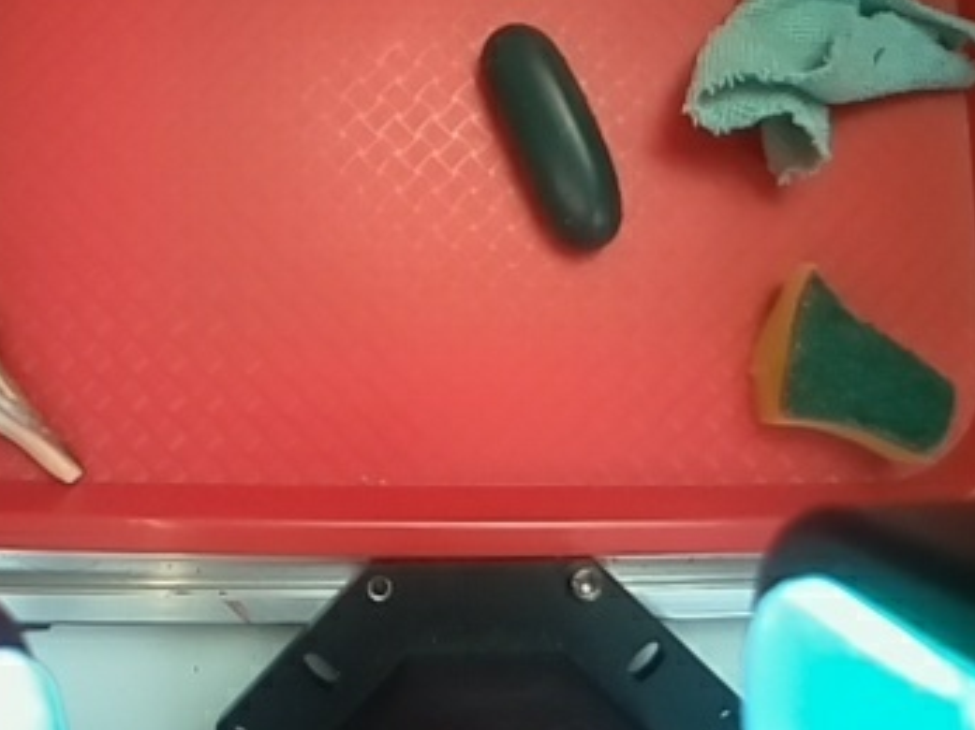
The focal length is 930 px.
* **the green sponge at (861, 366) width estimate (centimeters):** 4
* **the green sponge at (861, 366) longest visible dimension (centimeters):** 6
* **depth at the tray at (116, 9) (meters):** 0.31
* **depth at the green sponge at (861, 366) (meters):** 0.27
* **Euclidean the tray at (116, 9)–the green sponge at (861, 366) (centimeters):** 26
